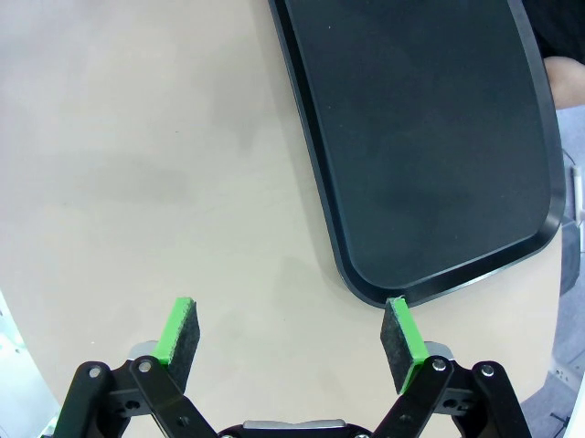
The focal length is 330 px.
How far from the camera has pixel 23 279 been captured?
0.772 feet

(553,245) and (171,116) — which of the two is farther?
(553,245)

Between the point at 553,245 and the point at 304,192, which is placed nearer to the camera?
the point at 304,192

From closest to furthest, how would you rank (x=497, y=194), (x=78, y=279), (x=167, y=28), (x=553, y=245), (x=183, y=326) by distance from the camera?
(x=183, y=326), (x=167, y=28), (x=78, y=279), (x=497, y=194), (x=553, y=245)

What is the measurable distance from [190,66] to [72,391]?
229 mm

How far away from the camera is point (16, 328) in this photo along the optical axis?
24.1 centimetres

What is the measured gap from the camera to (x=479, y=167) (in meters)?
0.260

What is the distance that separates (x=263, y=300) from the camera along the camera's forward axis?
0.263 meters

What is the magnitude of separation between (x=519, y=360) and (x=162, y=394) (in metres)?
0.414

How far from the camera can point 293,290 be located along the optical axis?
264 millimetres

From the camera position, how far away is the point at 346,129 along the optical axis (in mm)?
242

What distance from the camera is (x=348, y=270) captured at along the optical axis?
0.255m

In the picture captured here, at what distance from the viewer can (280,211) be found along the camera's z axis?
0.251 m

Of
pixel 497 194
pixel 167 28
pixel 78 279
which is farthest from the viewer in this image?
pixel 497 194

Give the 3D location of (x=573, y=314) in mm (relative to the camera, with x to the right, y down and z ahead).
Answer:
(1612, 507, 1355)

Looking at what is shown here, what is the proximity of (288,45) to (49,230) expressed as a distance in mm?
249

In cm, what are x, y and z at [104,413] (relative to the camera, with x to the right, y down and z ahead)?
(-5.5, 5.5, 7.4)

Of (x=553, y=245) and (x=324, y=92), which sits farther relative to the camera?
(x=553, y=245)

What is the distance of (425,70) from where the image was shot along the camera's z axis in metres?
0.240

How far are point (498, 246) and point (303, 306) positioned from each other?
0.644 feet

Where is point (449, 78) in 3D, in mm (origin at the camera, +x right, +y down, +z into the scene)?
(134, -127, 243)

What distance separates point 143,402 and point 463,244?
0.908 ft

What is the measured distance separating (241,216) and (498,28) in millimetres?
306
